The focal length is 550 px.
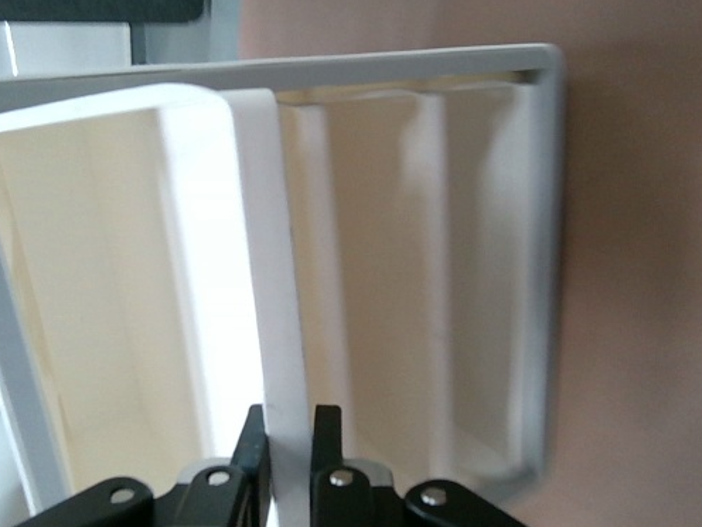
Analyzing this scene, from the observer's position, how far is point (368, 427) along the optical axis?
1.033ft

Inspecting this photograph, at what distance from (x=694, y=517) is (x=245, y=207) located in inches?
11.79

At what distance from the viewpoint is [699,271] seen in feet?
0.87

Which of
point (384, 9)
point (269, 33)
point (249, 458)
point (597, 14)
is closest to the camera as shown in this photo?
point (249, 458)

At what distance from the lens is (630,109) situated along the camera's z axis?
0.28 meters

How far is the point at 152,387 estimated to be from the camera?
0.945ft

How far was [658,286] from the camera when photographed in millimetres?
284

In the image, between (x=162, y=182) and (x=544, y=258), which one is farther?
(x=544, y=258)

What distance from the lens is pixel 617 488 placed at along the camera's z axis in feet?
1.08

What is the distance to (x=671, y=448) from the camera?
0.973 feet

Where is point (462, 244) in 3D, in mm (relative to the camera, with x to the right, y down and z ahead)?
(66, -12, 333)

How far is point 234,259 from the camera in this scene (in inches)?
5.42

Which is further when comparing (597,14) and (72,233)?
(597,14)

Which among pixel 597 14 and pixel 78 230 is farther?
pixel 597 14

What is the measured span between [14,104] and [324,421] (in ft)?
0.48

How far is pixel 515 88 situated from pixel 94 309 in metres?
0.25

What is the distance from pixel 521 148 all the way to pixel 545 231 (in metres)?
0.05

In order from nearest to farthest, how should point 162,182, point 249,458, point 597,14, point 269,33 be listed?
1. point 249,458
2. point 162,182
3. point 597,14
4. point 269,33

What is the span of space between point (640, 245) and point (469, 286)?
0.10 m

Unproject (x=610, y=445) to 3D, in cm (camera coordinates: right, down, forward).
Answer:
(15.2, 10.6, 32.8)

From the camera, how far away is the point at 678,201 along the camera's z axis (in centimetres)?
26.8

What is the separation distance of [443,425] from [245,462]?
0.694 feet

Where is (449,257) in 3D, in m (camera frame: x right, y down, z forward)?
(0.051, -0.003, 0.290)
